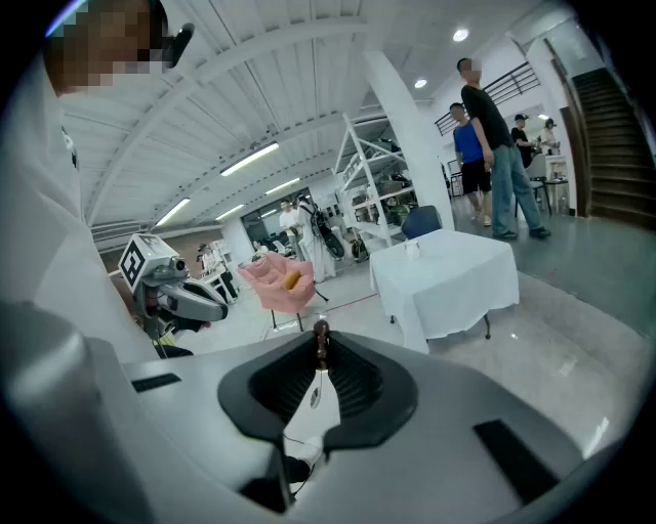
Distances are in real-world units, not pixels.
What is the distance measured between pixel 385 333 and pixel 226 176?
442.2 centimetres

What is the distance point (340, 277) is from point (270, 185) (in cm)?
402.7

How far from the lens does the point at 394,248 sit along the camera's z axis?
1.06 m

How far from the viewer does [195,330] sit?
7.67 inches

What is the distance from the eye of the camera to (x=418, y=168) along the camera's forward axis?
129.0 centimetres

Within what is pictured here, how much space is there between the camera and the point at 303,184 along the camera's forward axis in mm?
5002

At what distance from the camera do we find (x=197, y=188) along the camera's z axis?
103.64 inches

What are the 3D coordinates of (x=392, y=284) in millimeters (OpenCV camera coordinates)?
(304, 123, 691)

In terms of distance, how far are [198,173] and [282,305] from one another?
319.1 centimetres

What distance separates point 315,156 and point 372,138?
2893 mm

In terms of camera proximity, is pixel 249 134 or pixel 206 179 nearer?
pixel 249 134

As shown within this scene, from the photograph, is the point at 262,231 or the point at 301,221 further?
the point at 262,231

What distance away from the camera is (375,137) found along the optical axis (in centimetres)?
181.5

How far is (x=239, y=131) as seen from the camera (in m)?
1.90

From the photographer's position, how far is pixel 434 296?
0.53 metres

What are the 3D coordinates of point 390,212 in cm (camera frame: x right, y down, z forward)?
(88.6, -64.5, 206.0)

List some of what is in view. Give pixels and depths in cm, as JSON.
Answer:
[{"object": "white-draped table", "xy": [456, 288], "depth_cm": 51.1}, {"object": "small white cup", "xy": [412, 248], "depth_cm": 75.4}]

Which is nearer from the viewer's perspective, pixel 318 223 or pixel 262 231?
pixel 318 223
